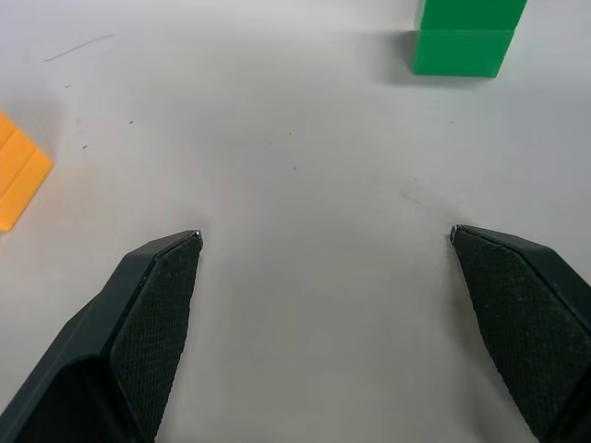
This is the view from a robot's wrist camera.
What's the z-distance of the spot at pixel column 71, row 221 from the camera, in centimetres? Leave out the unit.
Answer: 11.9
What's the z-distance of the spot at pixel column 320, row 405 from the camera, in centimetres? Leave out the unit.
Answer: 8.1
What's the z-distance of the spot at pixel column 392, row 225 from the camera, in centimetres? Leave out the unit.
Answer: 10.7
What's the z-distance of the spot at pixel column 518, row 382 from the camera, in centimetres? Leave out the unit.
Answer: 7.1
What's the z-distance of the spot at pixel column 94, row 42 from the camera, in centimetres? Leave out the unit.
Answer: 17.9
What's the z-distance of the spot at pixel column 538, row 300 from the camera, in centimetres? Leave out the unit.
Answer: 6.6
